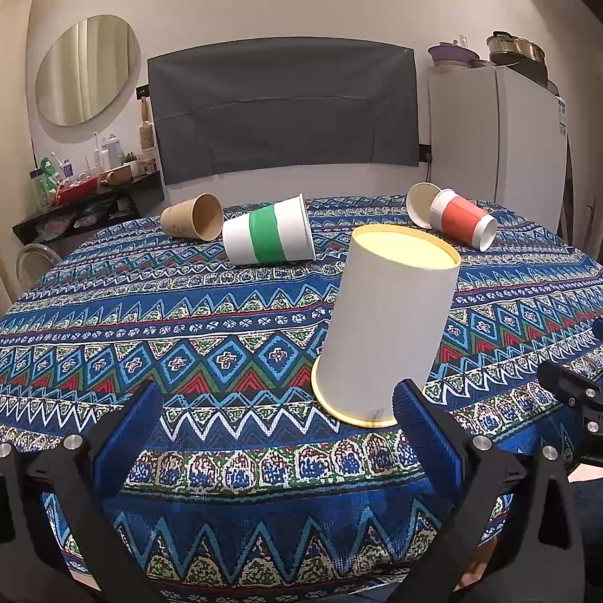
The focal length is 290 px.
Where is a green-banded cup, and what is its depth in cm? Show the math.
Pixel: (270, 231)
Edges: (224, 248), (310, 226)
Size in the image = sqrt((310 - 224)^2 + (248 - 226)^2) = 89 px
Real size ≈ 9.2 cm
Distance from the camera = focal length * real size / size in the image = 290 * 9.2 / 89 = 30.0 cm
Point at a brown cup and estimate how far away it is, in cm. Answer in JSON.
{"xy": [191, 223], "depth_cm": 37.4}
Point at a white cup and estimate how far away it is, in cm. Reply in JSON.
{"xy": [388, 320], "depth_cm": 11.3}
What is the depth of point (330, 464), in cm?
12.4
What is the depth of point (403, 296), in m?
0.106
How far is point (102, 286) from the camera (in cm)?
31.7
